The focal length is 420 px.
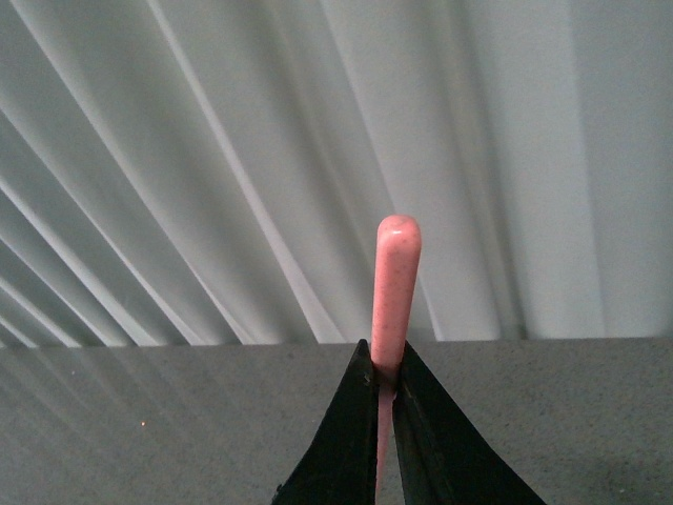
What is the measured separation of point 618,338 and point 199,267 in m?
0.547

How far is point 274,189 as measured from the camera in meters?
0.487

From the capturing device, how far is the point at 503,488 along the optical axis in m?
0.058

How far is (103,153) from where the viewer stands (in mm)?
539

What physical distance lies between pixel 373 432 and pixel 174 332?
2.596 feet

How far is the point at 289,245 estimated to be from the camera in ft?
1.750

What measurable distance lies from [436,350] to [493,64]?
0.354 m

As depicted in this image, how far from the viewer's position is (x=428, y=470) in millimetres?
64

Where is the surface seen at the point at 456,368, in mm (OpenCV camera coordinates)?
(150, 138, 523)

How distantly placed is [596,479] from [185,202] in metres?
0.538

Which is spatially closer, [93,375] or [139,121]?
[139,121]

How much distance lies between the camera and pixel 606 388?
1.407 feet

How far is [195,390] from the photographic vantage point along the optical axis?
687mm

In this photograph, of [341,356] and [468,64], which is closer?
[468,64]

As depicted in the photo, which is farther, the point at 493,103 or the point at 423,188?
the point at 423,188

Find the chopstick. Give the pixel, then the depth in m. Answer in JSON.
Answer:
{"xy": [394, 300], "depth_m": 0.079}

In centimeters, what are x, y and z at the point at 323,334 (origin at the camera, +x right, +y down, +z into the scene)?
(-2.1, 11.7, 64.7)

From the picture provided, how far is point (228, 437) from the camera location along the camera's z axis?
0.574m
